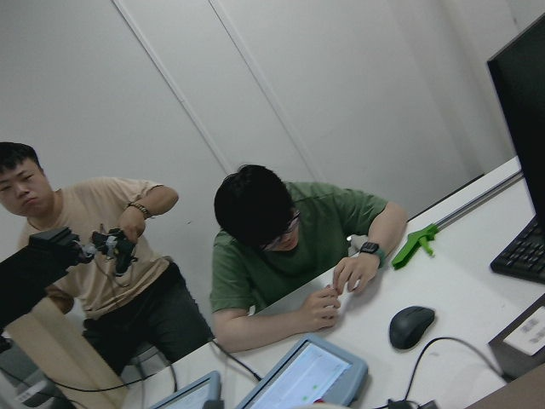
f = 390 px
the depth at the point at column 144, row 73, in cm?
212.1 cm.
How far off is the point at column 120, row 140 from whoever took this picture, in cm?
219.0 cm.
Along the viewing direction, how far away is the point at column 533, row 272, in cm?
71.9 cm.
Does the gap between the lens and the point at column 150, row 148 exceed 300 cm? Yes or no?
No.
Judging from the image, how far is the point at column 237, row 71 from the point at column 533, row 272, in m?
1.811 m.
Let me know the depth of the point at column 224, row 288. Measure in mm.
1134 mm.
